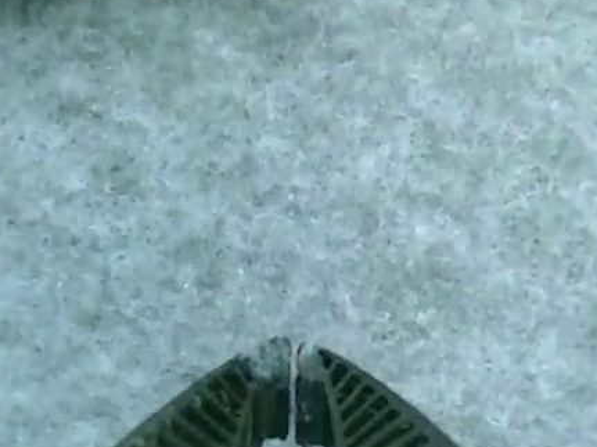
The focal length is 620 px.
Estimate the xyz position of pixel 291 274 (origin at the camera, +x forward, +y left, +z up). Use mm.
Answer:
(139, 2, -11)

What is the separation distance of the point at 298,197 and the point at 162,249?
0.108ft

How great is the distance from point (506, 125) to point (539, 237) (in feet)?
0.087

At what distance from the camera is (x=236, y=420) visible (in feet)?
0.342

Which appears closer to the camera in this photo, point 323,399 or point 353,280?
point 323,399

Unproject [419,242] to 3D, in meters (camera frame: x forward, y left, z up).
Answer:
(0.138, -0.027, -0.004)

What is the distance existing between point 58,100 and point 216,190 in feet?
0.144

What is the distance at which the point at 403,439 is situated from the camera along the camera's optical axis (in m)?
0.096

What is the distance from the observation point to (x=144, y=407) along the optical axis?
138 millimetres

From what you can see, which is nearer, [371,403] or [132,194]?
[371,403]

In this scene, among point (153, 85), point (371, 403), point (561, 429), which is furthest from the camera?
point (153, 85)

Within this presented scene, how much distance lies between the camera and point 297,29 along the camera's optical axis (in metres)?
0.149

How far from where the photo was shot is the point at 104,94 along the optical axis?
15.1 cm

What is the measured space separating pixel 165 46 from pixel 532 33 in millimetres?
86

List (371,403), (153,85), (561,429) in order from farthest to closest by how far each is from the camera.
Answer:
(153,85), (561,429), (371,403)

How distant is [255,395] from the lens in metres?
0.111

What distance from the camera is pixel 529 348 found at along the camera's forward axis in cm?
13.2

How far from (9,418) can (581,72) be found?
0.149 meters

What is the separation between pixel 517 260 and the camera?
135 mm

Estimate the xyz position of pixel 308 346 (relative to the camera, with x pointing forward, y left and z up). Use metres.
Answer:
(0.136, -0.002, -0.027)

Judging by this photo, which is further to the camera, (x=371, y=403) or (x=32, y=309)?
(x=32, y=309)

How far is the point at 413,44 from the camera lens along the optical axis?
0.145 metres
